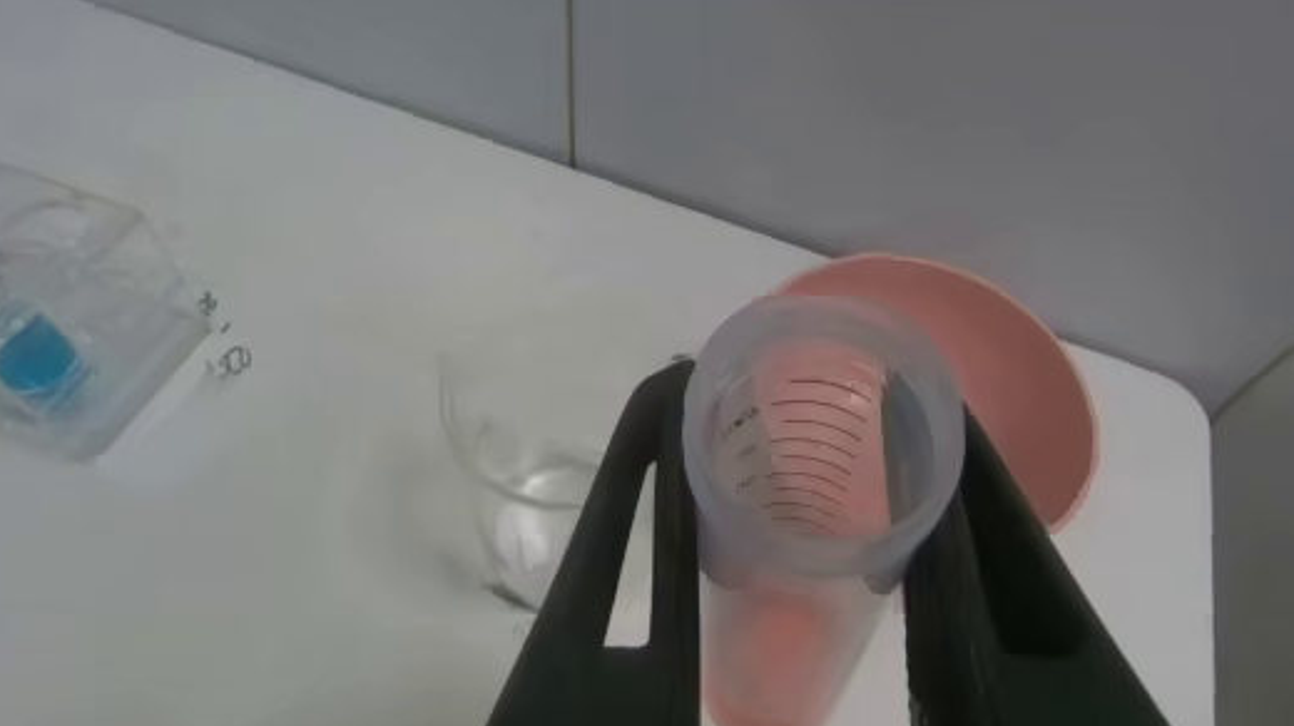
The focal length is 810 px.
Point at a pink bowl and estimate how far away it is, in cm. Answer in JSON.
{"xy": [1021, 386], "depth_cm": 36.6}
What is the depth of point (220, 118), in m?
0.45
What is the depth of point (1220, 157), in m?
0.35
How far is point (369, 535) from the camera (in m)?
0.34
